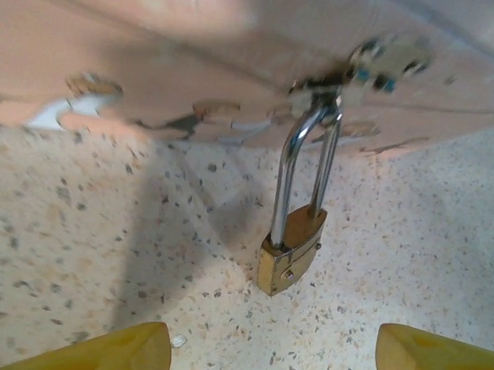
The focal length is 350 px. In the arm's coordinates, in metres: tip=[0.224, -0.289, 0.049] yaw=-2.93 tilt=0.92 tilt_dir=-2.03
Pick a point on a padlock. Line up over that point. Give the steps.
Padlock: at (291, 255)
Where the gripper would land: (205, 329)
Error right in the picture ≈ 0.019 m
Error up in the picture ≈ 0.026 m
Picture right, in the arm's axes = (cos(yaw), sin(yaw)) = (cos(-2.93), sin(-2.93)) = (-0.978, -0.210)
Picture up, in the arm's axes = (-sin(yaw), cos(yaw)) = (0.210, -0.978)
Move = error right × picture right + error up × picture up = 0.019 × (-0.978, -0.210) + 0.026 × (0.210, -0.978) = (-0.013, -0.029) m
Goal = tip + move = (0.224, -0.289) + (-0.013, -0.029) = (0.211, -0.318) m
Distance to move = √((-0.013)² + (-0.029)²) = 0.032 m
Lined up before the move (within 0.02 m)? 0.032 ≥ 0.02, so no
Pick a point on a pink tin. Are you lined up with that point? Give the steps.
Pink tin: at (178, 90)
Where the gripper would land: (205, 329)
Error right in the picture ≈ -0.032 m
Error up in the picture ≈ 0.061 m
Picture right, in the arm's axes = (cos(yaw), sin(yaw)) = (cos(-2.93), sin(-2.93)) = (-0.978, -0.210)
Picture up, in the arm's axes = (-sin(yaw), cos(yaw)) = (0.210, -0.978)
Move = error right × picture right + error up × picture up = -0.032 × (-0.978, -0.210) + 0.061 × (0.210, -0.978) = (0.044, -0.053) m
Goal = tip + move = (0.224, -0.289) + (0.044, -0.053) = (0.268, -0.342) m
Distance to move = √(0.044² + (-0.053)²) = 0.069 m
Lined up (within 0.02 m)? 0.069 ≥ 0.02, so no
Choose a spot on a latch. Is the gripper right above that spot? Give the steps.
Latch: at (334, 85)
Where the gripper would land: (205, 329)
Error right in the picture ≈ -0.003 m
Error up in the picture ≈ 0.061 m
Picture right, in the arm's axes = (cos(yaw), sin(yaw)) = (cos(-2.93), sin(-2.93)) = (-0.978, -0.210)
Picture up, in the arm's axes = (-sin(yaw), cos(yaw)) = (0.210, -0.978)
Move = error right × picture right + error up × picture up = -0.003 × (-0.978, -0.210) + 0.061 × (0.210, -0.978) = (0.016, -0.059) m
Goal = tip + move = (0.224, -0.289) + (0.016, -0.059) = (0.240, -0.348) m
Distance to move = √(0.016² + (-0.059)²) = 0.061 m
Lined up (within 0.02 m)? 0.061 ≥ 0.02, so no
